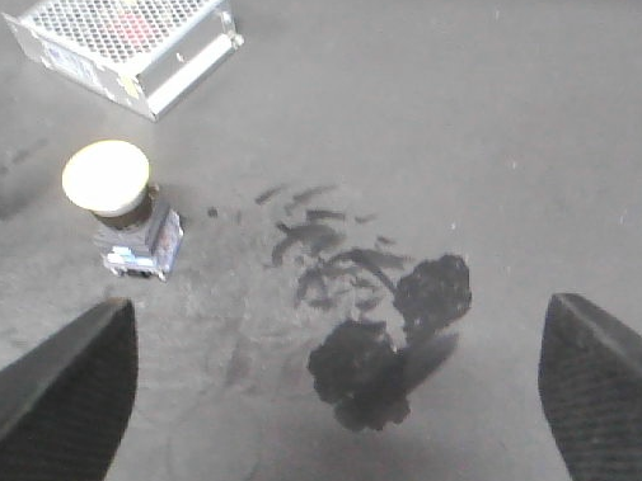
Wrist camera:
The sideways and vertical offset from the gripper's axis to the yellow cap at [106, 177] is 11.0 centimeters left and 3.3 centimeters down.
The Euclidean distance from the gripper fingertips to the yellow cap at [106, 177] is 21.6 centimeters.
